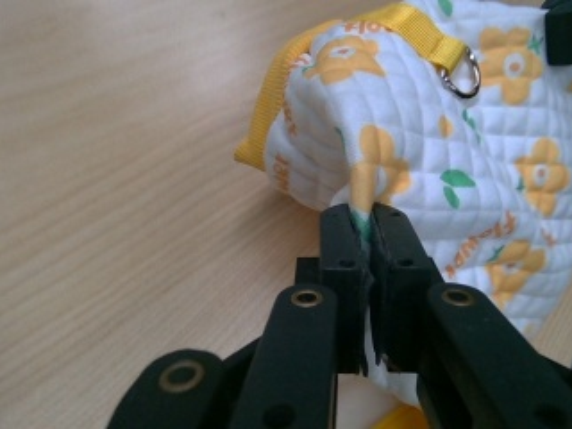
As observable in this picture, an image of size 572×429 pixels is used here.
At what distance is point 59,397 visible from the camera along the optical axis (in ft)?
0.52

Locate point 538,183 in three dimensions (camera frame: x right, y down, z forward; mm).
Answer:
(103, -13, 149)

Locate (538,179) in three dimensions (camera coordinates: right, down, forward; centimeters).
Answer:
(10.3, -1.4, 14.9)

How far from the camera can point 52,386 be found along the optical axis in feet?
0.52

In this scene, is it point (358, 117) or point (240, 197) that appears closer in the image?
point (358, 117)

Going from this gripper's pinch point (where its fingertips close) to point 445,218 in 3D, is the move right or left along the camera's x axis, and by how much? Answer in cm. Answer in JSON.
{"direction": "right", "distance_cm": 2.9}

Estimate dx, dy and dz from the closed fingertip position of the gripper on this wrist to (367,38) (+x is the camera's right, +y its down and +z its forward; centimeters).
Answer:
(0.6, -6.2, 0.6)

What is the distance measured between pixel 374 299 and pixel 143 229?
0.475 ft

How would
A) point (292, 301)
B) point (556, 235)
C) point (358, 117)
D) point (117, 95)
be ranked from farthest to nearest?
1. point (117, 95)
2. point (556, 235)
3. point (358, 117)
4. point (292, 301)

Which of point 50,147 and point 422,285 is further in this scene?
point 50,147

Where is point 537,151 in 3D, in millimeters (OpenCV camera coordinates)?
(102, -26, 148)

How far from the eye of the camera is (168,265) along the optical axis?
7.41 inches

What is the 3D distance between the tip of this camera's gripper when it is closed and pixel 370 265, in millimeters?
21

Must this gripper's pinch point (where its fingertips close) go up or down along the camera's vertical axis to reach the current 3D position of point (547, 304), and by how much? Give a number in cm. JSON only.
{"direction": "down", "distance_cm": 3.3}

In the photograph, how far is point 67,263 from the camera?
18.8 cm

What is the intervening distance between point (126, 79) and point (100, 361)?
0.18 metres

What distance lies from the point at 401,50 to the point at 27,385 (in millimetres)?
187

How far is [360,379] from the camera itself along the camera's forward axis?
0.529 feet

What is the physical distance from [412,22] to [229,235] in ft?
0.41

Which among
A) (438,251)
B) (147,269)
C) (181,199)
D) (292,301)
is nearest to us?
(292,301)

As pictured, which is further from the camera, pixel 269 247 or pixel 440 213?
pixel 269 247

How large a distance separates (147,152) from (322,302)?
0.18 metres

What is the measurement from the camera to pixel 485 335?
2.28 inches

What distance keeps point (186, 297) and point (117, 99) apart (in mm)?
141

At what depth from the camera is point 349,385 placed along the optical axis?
0.525 feet

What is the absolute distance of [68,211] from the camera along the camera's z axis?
20.3 centimetres

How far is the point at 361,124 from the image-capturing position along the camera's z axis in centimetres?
9.8
